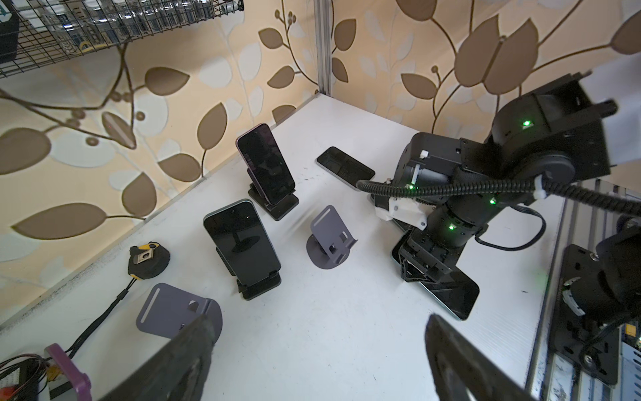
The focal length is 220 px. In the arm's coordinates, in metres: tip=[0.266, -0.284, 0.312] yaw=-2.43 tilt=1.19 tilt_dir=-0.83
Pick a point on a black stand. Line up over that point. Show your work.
Black stand: at (277, 211)
Spot straight below the gripper: (331, 386)
Offset right in the image ≈ -0.108 m
Offset up in the image ≈ 0.287 m
Image right, in the arm's axes = (cos(yaw), sin(yaw)) = (cos(-2.43), sin(-2.43)) = (-0.757, -0.653)
Image up, in the arm's axes = (-sin(yaw), cos(yaw)) = (0.653, -0.757)
Move = offset right × image right + offset up × image up = -0.108 × (-0.757, -0.653) + 0.287 × (0.653, -0.757) = (0.269, -0.147) m
New position = tip + move = (0.266, -0.284) + (0.269, -0.147) = (0.535, -0.431) m
Distance to move = √(0.269² + (-0.147)²) = 0.307 m
Lined up already (within 0.02 m)? 0.307 ≥ 0.02, so no
